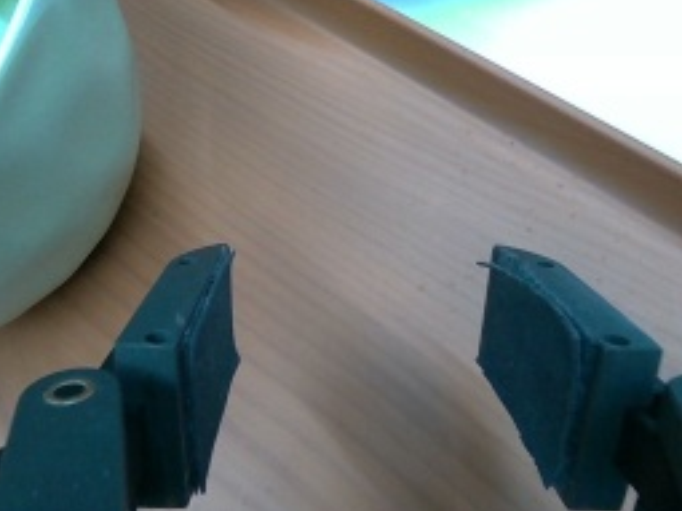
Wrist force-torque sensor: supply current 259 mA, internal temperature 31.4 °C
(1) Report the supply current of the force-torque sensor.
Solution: 259 mA
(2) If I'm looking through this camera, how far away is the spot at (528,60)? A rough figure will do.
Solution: 154 millimetres
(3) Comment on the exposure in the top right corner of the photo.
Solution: Overexposed, nearly white.
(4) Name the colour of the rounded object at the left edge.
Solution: The rounded object is pale green.
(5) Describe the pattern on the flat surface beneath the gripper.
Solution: It has a wood grain pattern of fine streaks.
